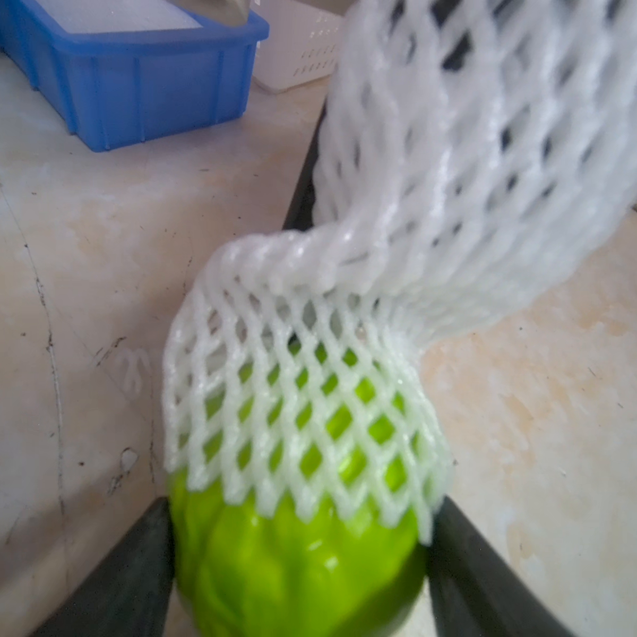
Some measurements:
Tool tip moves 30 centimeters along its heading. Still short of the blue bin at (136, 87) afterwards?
No.
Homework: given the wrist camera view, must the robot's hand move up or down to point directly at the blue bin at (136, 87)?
up
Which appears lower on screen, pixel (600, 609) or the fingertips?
Pixel (600, 609).
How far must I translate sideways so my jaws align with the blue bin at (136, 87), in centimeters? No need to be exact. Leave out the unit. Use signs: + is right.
-9
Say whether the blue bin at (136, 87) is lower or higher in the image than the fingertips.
Higher.
